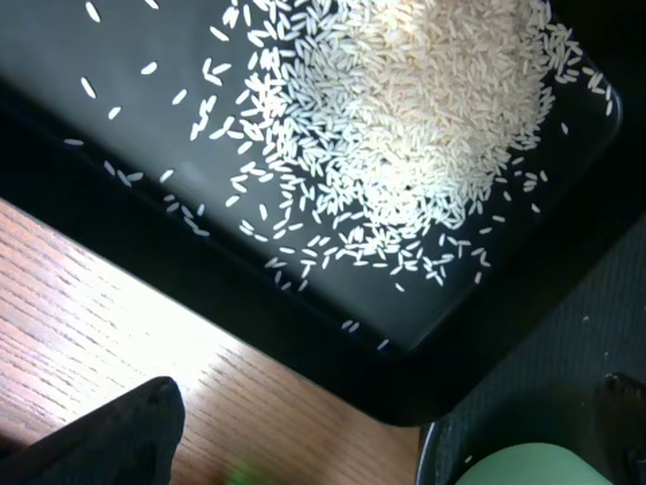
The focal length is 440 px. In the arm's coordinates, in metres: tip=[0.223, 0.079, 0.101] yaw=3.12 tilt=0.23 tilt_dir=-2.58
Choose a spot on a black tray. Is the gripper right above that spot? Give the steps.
Black tray: at (456, 325)
Where the gripper would land: (341, 240)
Error right in the image ≈ 0.056 m
Error up in the image ≈ -0.047 m
Image right, in the arm's axes = (cos(yaw), sin(yaw)) = (cos(3.12), sin(3.12)) = (-1.000, 0.022)
Image up, in the arm's axes = (-sin(yaw), cos(yaw)) = (-0.022, -1.000)
Move = error right × image right + error up × image up = 0.056 × (-1.000, 0.022) + (-0.047) × (-0.022, -1.000) = (-0.055, 0.048) m
Target = tip + move = (0.223, 0.079) + (-0.055, 0.048) = (0.168, 0.127) m
Distance to move = √((-0.055)² + 0.048²) = 0.073 m
Lined up (within 0.02 m)? 0.073 ≥ 0.02, so no
